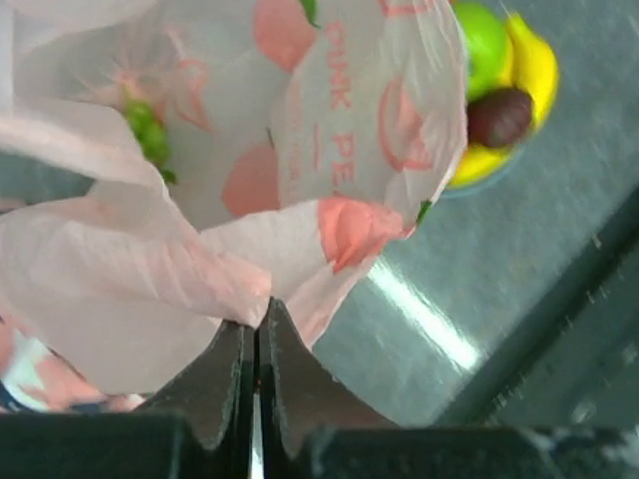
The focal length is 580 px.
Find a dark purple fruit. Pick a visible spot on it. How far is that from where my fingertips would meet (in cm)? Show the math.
Where the fingertips would meet: at (258, 311), depth ≈ 14.9 cm
Dark purple fruit: at (501, 113), depth ≈ 46.5 cm
Ahead = object depth - fingertip depth = 46.5 - 14.9 = 31.6 cm
Right of the fingertips ≈ 19.4 cm
Down from the fingertips ≈ -12.1 cm
Straight-line distance = sqrt(ahead^2 + right^2 + down^2) = sqrt(31.6^2 + 19.4^2 + (-12.1)^2) = 39.0 cm
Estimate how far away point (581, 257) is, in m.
0.56
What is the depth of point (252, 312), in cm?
13.1
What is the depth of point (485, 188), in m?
0.56
